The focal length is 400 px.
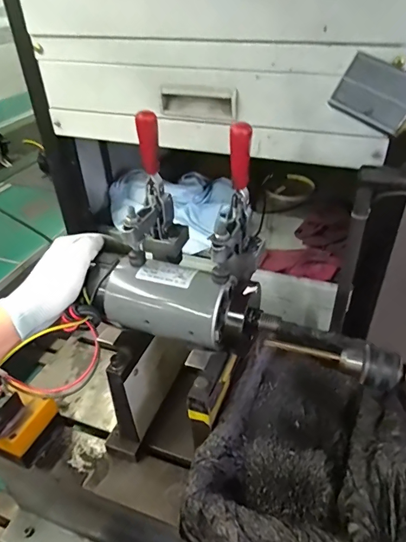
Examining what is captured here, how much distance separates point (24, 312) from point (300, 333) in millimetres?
347

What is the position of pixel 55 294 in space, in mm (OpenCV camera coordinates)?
(-152, 24, 415)

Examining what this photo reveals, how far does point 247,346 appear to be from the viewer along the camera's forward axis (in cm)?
52.2

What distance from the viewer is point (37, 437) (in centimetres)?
52.0

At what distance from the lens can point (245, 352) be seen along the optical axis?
0.52 metres

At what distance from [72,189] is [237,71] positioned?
0.38m

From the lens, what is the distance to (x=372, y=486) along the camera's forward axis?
0.37 metres

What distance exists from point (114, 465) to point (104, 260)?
269 mm

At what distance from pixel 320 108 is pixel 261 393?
1.154 ft

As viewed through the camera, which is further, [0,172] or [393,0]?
[0,172]

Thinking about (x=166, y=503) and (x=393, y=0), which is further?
(x=166, y=503)

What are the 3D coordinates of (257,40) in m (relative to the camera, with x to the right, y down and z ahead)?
(0.064, -0.266, 0.460)

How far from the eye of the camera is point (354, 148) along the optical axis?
1.619 feet

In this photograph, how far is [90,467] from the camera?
0.51 metres

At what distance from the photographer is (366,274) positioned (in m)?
0.59

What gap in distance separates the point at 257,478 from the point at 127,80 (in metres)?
0.52

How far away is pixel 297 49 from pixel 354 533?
0.48 metres

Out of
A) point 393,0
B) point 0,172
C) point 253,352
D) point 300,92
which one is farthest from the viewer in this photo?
point 0,172

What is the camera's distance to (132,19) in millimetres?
504

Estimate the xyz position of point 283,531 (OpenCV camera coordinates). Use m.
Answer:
(0.068, 0.222, 0.340)

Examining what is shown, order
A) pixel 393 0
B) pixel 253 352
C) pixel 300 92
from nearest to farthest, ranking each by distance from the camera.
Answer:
1. pixel 393 0
2. pixel 300 92
3. pixel 253 352

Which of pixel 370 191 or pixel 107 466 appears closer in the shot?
pixel 370 191

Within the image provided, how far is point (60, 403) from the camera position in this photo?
58.5 centimetres
